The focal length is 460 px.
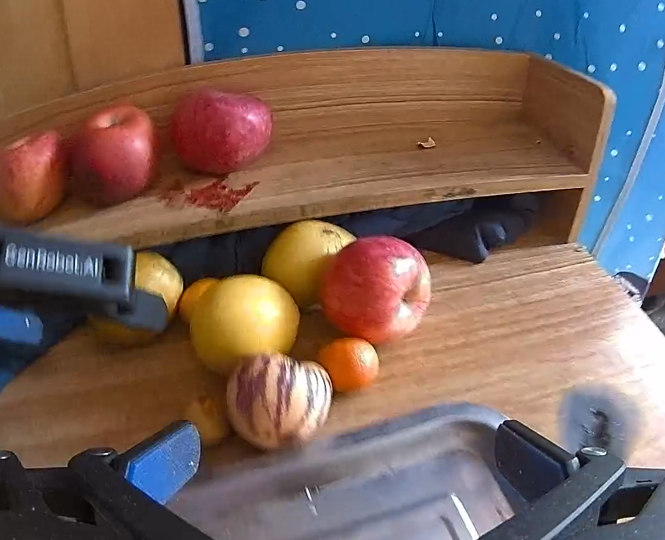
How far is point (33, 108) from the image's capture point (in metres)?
0.291

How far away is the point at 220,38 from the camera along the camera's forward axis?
31.5 centimetres

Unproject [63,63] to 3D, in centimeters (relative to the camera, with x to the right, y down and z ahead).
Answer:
(-20.9, -16.6, 29.3)

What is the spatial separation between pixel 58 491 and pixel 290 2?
0.337 meters

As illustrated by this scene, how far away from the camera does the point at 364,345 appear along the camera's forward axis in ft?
0.806

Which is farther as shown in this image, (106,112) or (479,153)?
(479,153)

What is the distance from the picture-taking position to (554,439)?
0.221 m

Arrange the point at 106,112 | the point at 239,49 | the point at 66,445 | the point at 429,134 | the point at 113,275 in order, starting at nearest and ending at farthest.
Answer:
the point at 113,275 → the point at 66,445 → the point at 106,112 → the point at 239,49 → the point at 429,134

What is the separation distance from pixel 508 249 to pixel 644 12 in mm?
267

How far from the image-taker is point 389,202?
30.0 centimetres

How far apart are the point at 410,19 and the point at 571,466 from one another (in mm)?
360

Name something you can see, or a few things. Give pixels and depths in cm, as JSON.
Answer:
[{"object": "table", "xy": [528, 333], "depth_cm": 28.4}]

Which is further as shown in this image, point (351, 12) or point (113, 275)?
point (351, 12)

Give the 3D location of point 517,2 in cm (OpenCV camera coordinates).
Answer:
(15.8, -23.9, 33.5)

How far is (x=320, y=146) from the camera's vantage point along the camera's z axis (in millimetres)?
345

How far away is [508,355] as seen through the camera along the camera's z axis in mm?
270

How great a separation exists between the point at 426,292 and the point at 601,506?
0.200m

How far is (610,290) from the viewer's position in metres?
0.315
